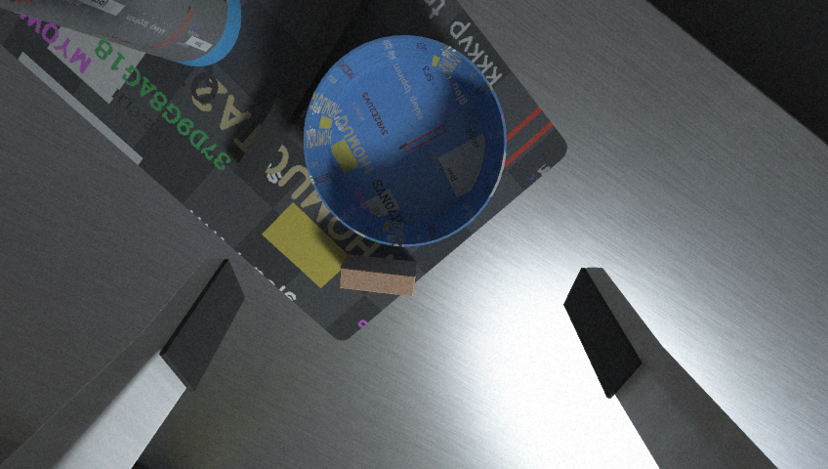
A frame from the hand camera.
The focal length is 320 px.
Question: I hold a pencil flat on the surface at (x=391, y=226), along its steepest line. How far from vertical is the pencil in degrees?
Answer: 5°

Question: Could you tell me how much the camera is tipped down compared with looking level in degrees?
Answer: 73°

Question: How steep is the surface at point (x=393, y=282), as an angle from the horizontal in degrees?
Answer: 0°

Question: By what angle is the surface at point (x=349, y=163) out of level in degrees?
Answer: 0°

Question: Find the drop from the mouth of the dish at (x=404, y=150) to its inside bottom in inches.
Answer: 1.7 inches

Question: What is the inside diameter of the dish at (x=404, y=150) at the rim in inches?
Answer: 4.5 inches

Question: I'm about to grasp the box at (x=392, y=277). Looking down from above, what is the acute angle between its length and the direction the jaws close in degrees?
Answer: 5°

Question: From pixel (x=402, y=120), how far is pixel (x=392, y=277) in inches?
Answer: 4.3 inches

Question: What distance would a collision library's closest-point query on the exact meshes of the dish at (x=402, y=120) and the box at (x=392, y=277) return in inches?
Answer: 1.1 inches

